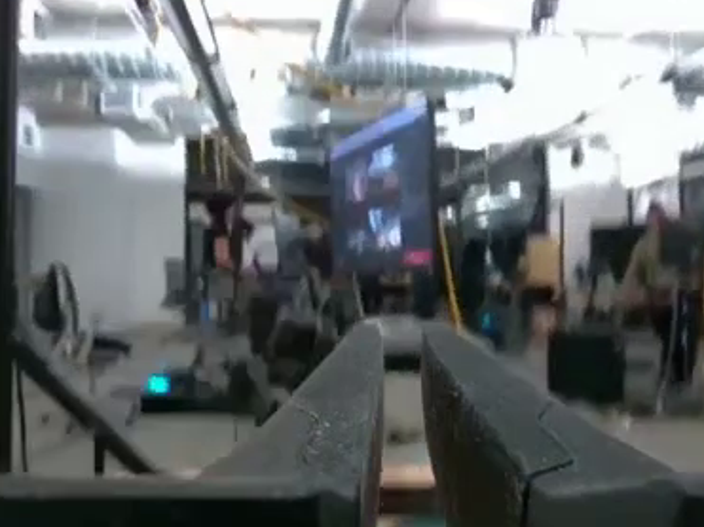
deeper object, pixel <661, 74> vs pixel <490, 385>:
pixel <661, 74>
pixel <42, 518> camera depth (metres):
0.03
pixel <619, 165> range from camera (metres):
4.37
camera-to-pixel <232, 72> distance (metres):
4.42
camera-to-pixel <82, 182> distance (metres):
4.31
